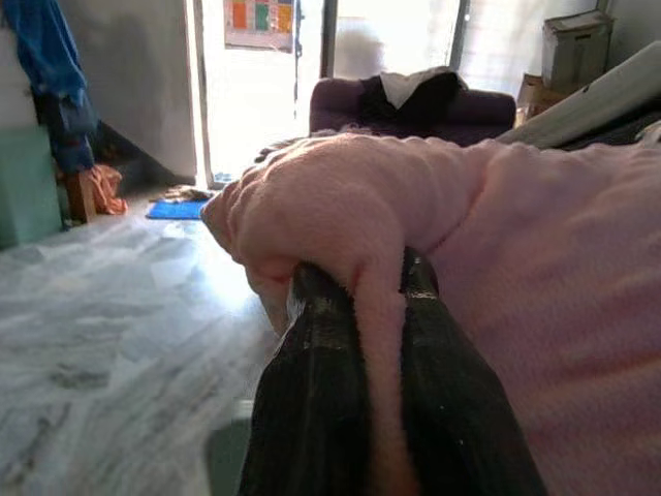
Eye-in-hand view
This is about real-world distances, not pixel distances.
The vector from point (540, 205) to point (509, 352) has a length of 0.05 m.
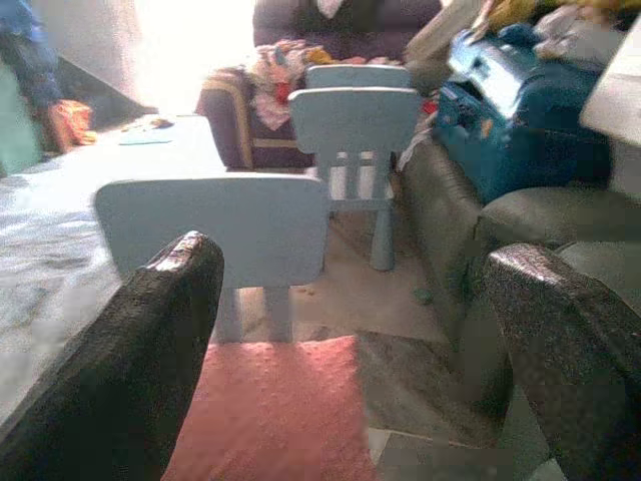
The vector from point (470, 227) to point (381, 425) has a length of 0.52 m.
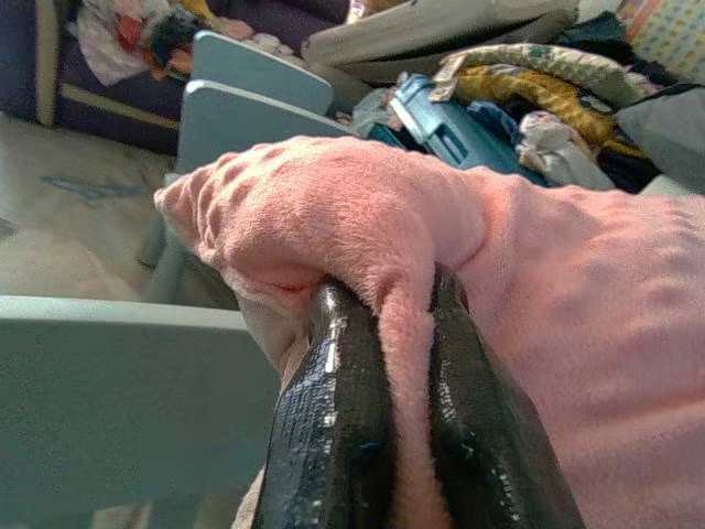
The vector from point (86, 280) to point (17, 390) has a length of 0.98 m.
